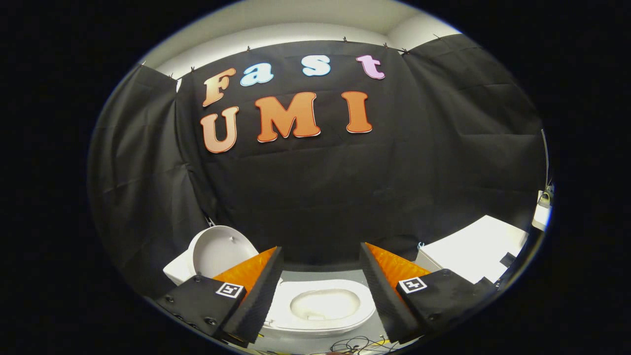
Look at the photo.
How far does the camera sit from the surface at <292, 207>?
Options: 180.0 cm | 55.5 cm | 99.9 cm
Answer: 99.9 cm
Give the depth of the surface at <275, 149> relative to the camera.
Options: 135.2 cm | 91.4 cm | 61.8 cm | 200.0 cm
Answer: 91.4 cm
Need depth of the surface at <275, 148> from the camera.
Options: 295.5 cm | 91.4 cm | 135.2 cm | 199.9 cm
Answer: 91.4 cm
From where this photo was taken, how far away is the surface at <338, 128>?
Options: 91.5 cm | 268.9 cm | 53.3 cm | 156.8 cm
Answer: 91.5 cm
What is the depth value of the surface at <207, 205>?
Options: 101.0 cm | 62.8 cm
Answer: 101.0 cm
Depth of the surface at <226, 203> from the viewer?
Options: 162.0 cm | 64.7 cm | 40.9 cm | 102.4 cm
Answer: 102.4 cm
